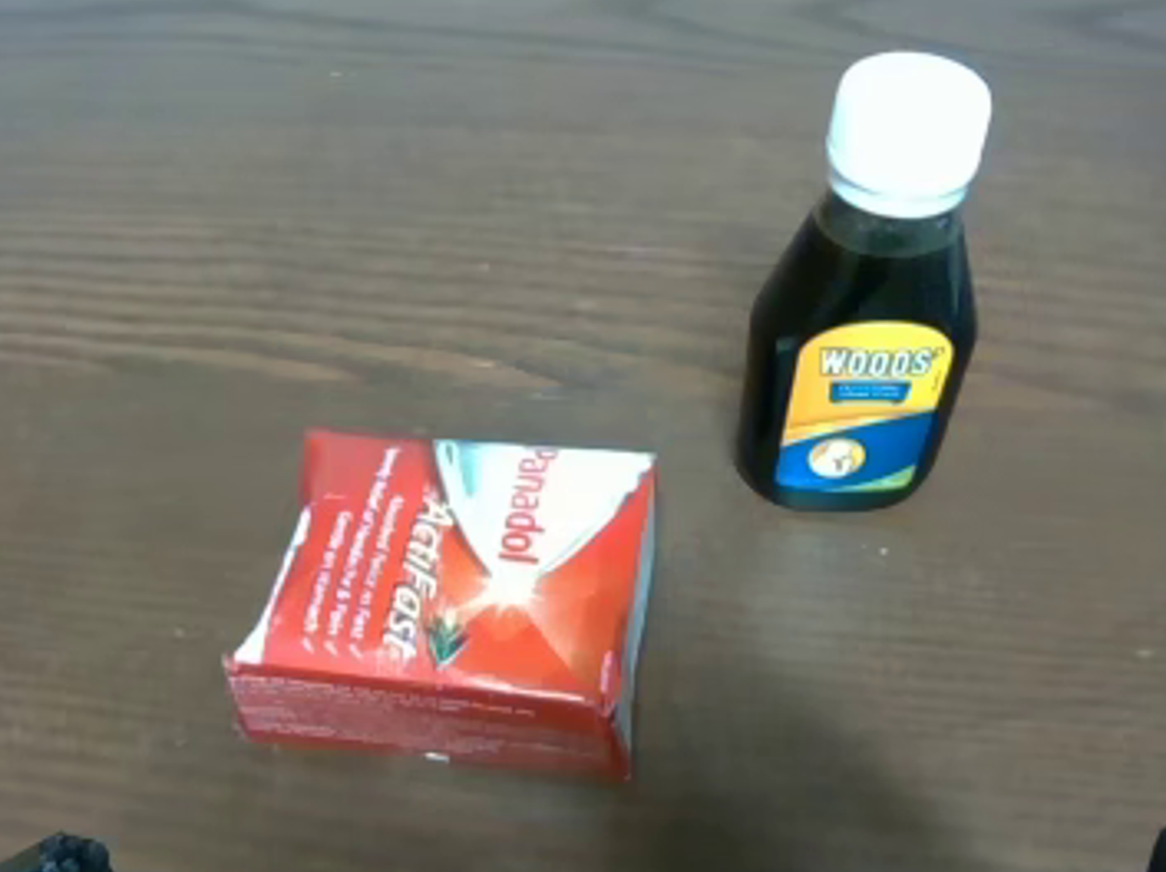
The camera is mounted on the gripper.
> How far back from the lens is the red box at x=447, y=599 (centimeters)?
approx. 22.4 centimeters
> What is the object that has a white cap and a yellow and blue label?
A dark bottle of Woods'
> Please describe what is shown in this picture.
A red and white Panadol ActiFast box and a dark Woods' bottle with a white cap rest on a brown wood-grained surface.
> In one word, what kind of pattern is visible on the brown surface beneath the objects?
Woodgrain
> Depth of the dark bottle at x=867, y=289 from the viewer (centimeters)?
approx. 23.0 centimeters
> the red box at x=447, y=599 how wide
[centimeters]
approx. 7.8 centimeters
